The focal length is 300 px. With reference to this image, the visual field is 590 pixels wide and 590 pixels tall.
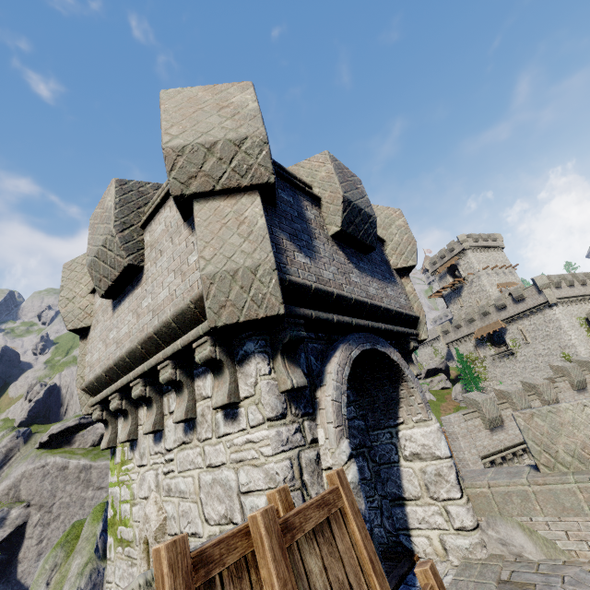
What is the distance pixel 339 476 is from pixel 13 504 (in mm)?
66450

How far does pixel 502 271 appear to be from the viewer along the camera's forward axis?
189 ft

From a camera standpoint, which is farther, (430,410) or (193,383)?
(430,410)

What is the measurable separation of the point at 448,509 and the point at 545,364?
161 feet

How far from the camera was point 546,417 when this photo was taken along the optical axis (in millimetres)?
5066

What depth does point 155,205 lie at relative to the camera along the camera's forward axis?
490 centimetres

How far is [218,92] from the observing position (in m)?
4.25

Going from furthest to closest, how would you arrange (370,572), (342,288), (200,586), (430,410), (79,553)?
(79,553), (430,410), (342,288), (370,572), (200,586)

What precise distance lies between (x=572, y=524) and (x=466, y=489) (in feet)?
4.72

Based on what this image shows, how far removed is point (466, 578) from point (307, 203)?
21.3 feet

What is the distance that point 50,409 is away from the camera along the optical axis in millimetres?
69875

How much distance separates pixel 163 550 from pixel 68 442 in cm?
6874

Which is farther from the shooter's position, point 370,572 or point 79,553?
point 79,553

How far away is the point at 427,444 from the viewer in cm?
568

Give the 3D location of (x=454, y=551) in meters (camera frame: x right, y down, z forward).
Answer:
(2.79, 4.47, 5.14)

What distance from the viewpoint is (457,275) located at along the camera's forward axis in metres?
65.2

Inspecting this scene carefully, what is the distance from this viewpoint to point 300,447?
135 inches

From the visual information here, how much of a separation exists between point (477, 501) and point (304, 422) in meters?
4.15

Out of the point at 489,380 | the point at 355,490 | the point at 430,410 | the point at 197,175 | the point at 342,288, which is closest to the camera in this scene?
the point at 355,490

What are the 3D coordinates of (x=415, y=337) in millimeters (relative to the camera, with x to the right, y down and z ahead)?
(2746, 979, 6734)

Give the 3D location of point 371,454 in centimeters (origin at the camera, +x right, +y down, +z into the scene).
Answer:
(167, 349, 647)

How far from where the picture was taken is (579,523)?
4.45 metres

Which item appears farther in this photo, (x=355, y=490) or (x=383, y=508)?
(x=383, y=508)
